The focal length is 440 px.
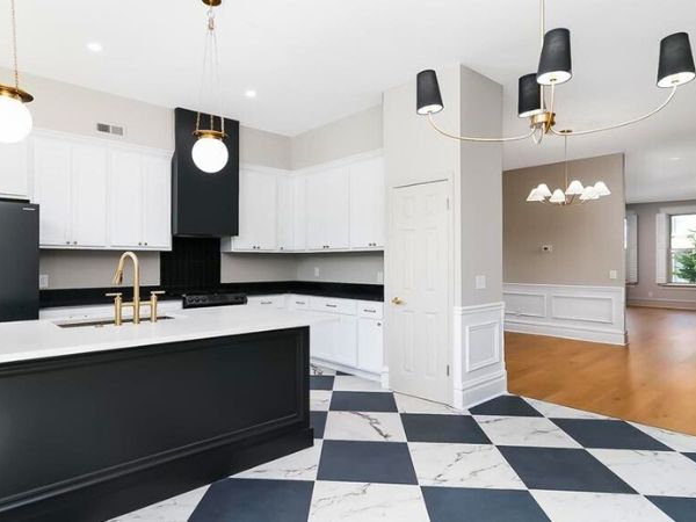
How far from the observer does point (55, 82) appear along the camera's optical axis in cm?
386

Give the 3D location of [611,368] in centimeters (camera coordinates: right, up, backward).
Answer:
(297, -122, -520)

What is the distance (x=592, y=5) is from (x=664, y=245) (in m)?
10.8

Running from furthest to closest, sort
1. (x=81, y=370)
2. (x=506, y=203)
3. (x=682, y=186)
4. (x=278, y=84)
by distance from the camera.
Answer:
(x=682, y=186) → (x=506, y=203) → (x=278, y=84) → (x=81, y=370)

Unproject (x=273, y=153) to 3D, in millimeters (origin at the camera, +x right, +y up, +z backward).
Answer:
(-981, 1390, -5580)

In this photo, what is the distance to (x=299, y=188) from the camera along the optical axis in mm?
5565

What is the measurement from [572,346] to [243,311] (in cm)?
525

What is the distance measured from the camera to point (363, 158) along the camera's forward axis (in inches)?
186

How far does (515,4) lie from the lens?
291cm

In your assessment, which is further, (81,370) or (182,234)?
(182,234)

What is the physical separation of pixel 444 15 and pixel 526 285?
5491 millimetres

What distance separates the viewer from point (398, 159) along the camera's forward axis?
4175mm

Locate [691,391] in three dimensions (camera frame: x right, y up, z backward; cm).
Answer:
(320, -122, -435)

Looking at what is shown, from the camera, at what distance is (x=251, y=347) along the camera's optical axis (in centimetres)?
261

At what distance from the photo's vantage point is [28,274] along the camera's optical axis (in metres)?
3.27

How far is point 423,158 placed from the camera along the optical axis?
3.96 m

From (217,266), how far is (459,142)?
10.2 feet

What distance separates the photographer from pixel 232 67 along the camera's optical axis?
12.2 feet

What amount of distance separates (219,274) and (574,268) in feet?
17.7

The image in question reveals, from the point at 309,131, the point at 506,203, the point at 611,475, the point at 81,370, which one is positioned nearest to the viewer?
the point at 81,370

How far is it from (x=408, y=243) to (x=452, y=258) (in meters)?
0.50

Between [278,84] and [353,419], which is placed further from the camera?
[278,84]

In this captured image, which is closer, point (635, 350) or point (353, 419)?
point (353, 419)
